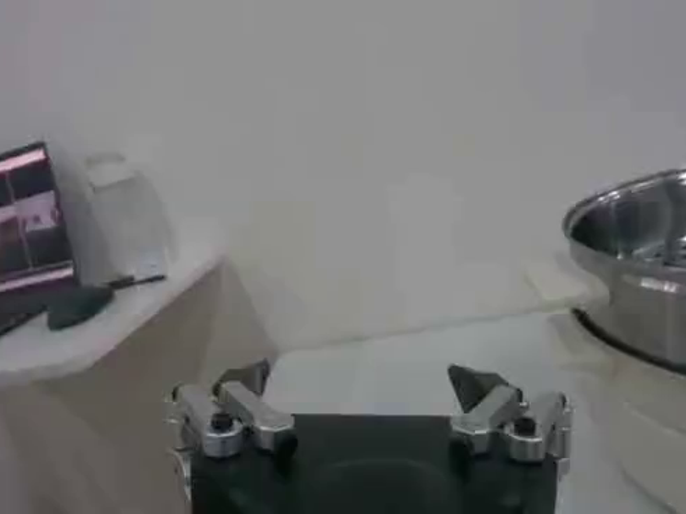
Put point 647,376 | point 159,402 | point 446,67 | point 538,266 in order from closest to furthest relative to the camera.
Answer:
1. point 647,376
2. point 538,266
3. point 446,67
4. point 159,402

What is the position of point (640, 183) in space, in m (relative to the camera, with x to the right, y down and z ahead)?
(0.301, -0.074, 0.466)

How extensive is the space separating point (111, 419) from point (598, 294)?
1.00 meters

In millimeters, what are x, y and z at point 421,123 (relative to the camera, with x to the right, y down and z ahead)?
(116, -197, 683)

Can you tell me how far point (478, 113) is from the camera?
0.66 metres

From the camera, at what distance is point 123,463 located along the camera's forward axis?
3.323 feet

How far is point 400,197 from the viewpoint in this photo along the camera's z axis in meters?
0.72

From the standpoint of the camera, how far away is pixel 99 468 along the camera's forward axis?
103.5 centimetres

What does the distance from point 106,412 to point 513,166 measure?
36.94 inches

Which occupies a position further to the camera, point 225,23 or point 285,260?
point 285,260

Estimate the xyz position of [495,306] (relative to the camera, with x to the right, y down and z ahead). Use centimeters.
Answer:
(24.6, 8.0, 74.5)

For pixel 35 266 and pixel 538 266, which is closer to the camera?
pixel 538 266

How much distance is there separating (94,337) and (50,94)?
1.601ft

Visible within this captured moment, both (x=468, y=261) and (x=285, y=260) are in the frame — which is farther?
(x=285, y=260)

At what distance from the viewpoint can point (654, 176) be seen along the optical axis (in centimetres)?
46.7

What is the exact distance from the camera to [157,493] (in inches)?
40.15

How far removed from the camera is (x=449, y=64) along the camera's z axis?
65.2 cm

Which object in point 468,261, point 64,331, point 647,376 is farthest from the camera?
point 468,261

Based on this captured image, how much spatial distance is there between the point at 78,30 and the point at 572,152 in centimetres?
78.6

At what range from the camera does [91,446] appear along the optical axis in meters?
1.02

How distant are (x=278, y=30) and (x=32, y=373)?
1.819 ft

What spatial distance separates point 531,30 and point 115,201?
69.0 centimetres

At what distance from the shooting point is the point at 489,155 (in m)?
0.68
